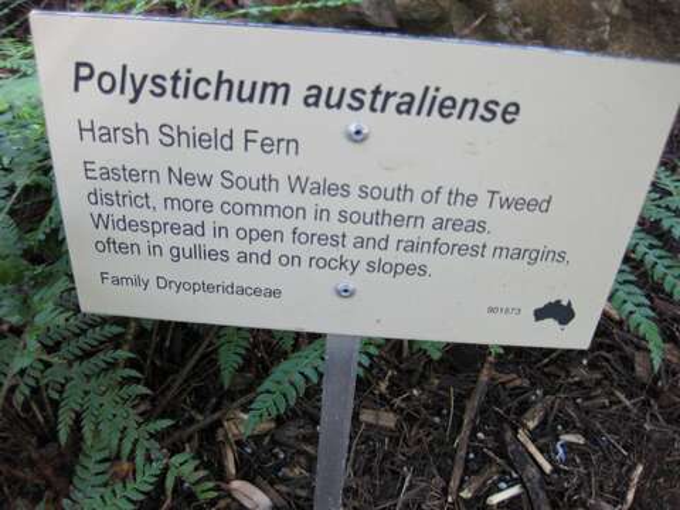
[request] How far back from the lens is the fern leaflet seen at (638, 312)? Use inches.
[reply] 15
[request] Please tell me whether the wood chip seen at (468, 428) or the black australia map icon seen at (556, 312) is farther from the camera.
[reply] wood chip
